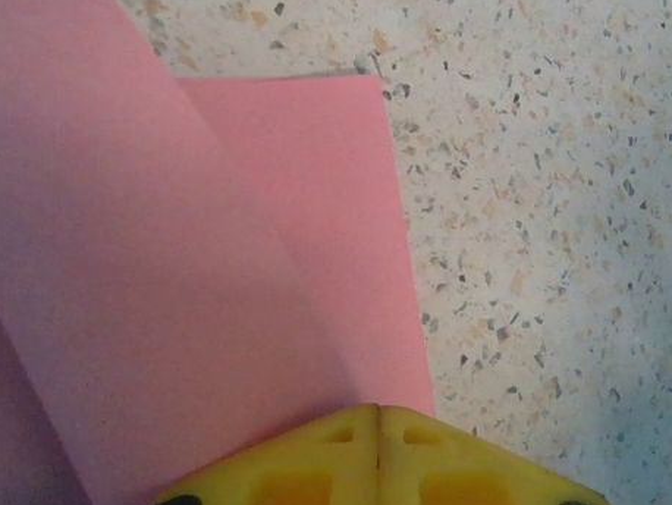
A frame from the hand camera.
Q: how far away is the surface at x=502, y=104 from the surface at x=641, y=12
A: 6.8 centimetres
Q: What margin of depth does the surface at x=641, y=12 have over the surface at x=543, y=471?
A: 8.0 centimetres
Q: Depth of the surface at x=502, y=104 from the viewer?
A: 11.9 centimetres
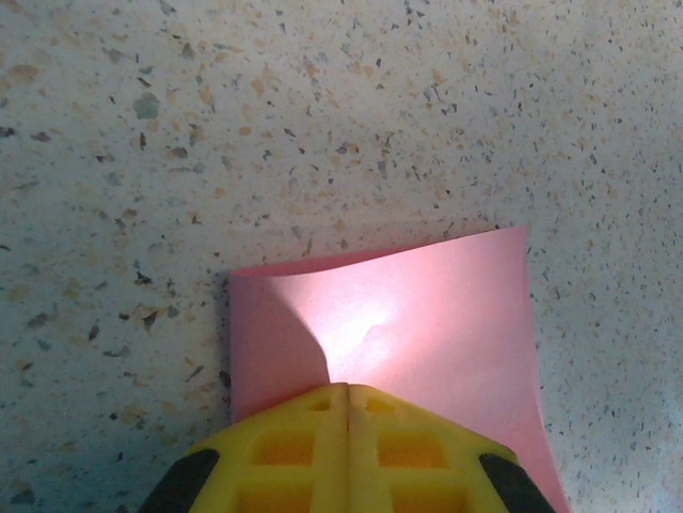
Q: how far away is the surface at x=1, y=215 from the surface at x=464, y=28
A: 12.4 centimetres
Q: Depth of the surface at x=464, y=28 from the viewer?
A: 12.3 centimetres
